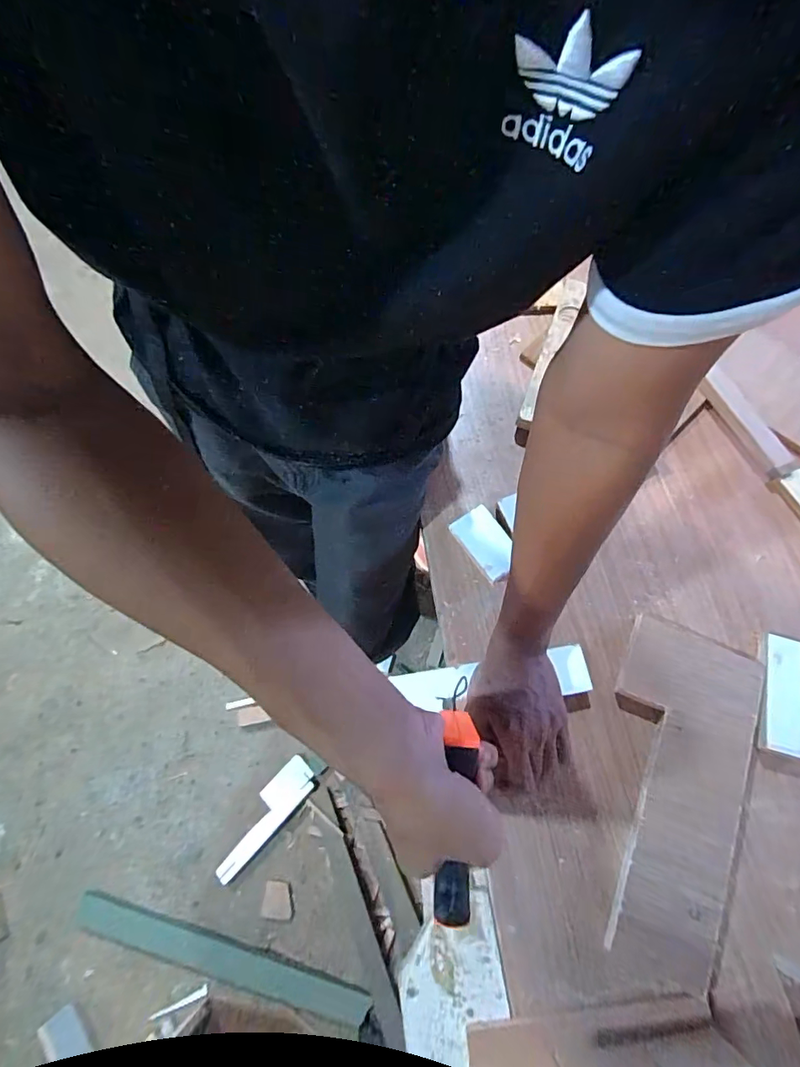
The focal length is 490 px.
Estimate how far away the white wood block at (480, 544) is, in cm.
55.1
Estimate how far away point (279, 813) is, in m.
1.082
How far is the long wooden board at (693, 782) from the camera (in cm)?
45.6
